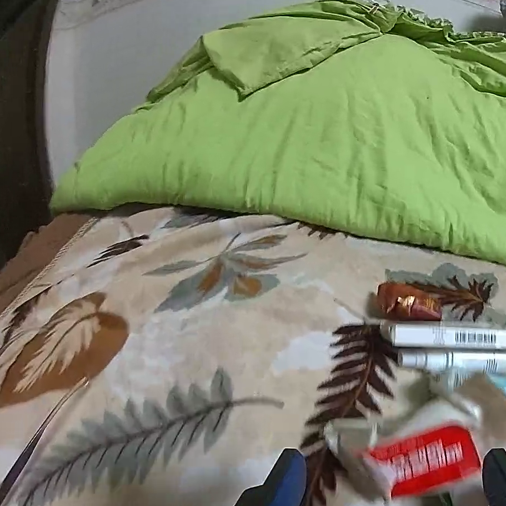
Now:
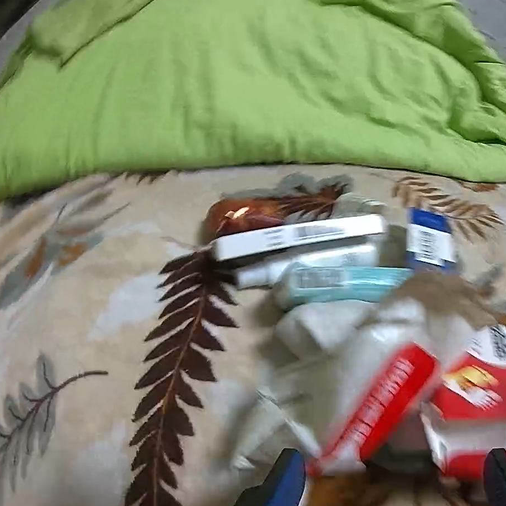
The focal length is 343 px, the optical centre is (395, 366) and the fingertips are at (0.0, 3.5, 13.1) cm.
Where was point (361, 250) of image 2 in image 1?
[501, 357]
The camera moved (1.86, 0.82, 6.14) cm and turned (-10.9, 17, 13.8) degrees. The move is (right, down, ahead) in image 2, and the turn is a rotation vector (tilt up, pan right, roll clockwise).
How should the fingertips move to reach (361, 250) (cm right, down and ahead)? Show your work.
Match in image 1: (501, 357)
Lens distortion: too large to triangulate
Depth by eye ≈ 22.9 cm
Right of the camera ≈ -2.4 cm
Down from the camera ≈ -8.1 cm
Offset = (right, down, depth) - fingertips = (-2.4, -8.1, 22.9) - (0.0, 3.5, 13.1) = (-2.4, -11.6, 9.8) cm
Would the fingertips close on that exact spot? no
